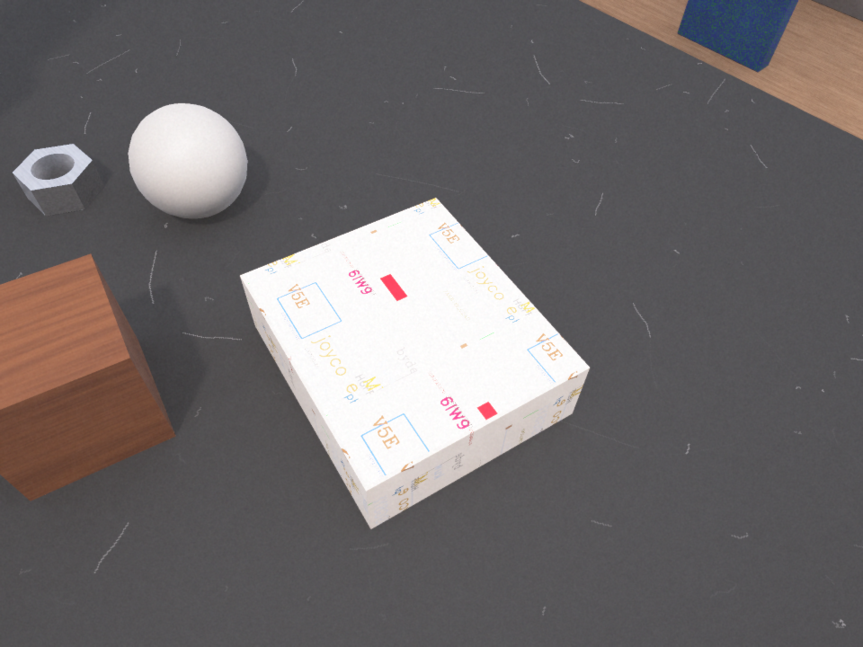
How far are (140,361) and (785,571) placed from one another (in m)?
0.196

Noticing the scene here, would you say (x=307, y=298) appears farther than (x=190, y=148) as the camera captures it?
No

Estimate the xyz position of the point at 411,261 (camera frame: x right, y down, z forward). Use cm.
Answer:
(-0.7, -2.0, 21.6)

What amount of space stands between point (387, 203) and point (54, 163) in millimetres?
137

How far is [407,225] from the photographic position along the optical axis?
0.743 feet

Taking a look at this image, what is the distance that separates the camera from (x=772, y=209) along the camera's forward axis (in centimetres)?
27.8

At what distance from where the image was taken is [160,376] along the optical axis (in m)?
0.220

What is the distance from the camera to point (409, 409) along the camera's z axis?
182 mm

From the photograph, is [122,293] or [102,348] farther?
[122,293]

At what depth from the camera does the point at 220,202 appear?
25.0cm

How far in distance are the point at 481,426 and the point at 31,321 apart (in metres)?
0.125

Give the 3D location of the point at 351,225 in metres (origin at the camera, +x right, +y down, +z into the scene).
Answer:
(-0.032, -0.040, 0.266)

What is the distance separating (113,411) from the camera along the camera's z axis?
184 millimetres

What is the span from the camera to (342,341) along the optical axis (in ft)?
0.642

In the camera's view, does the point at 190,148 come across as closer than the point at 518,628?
No

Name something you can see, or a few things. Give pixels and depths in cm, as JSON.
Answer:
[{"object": "ball", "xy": [188, 161], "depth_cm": 23.4}, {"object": "box", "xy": [411, 355], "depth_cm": 19.3}]

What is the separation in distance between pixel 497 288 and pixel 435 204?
43mm

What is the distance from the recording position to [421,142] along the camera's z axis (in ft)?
0.983
